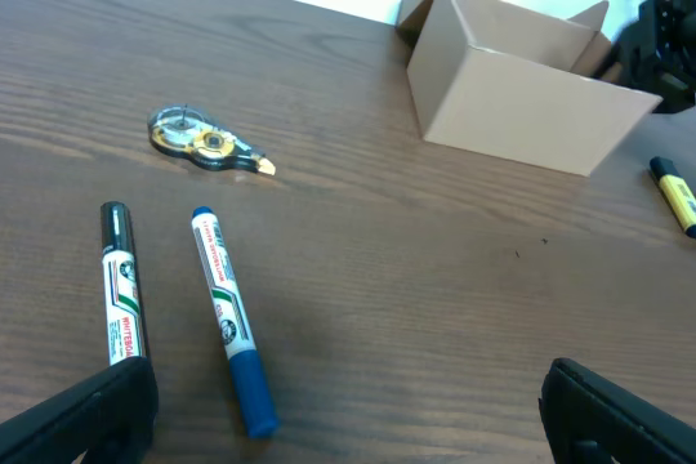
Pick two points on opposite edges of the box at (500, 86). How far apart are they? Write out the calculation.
Actual size: about 19.8 cm
Edges: (410, 86), (626, 88)
Apparent size = sqrt((626 - 410)^2 + (88 - 86)^2) = 216 px
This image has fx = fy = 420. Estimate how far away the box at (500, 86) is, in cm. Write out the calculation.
Distance = focal length * actual size / apparent size = 420 * 19.8 / 216 = 38.5 cm
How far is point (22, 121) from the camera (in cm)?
28.5
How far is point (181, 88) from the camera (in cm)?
35.5
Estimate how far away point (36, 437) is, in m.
0.061
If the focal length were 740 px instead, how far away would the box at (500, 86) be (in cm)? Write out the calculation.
Distance = focal length * actual size / apparent size = 740 * 19.8 / 216 = 67.8 cm
